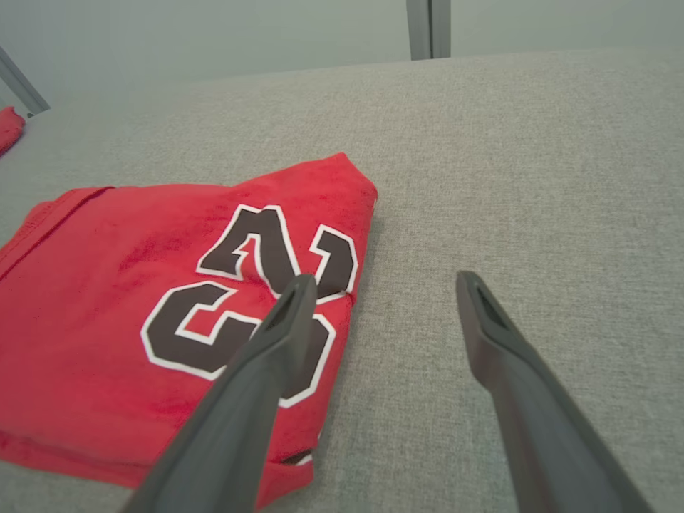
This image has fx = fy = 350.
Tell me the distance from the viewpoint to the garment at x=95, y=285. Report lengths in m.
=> 0.183m
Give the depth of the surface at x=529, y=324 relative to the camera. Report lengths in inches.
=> 6.0in
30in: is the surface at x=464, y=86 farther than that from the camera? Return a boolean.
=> false
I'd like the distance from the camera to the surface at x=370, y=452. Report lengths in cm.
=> 14.2cm
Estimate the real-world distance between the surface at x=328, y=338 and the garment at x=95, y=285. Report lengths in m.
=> 0.123m
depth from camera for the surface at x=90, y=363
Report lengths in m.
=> 0.159m
